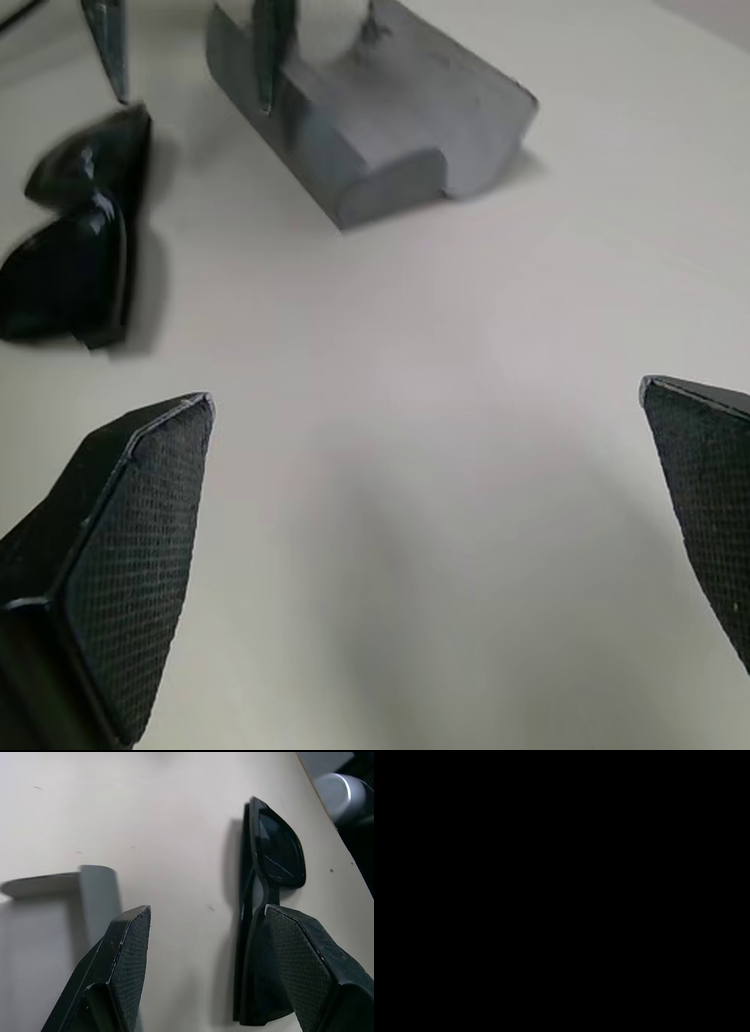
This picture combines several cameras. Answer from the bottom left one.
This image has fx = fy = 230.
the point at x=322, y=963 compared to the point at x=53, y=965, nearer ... point at x=322, y=963
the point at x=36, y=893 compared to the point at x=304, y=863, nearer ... point at x=36, y=893
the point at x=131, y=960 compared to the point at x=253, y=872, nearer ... point at x=131, y=960
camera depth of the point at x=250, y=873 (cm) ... 15
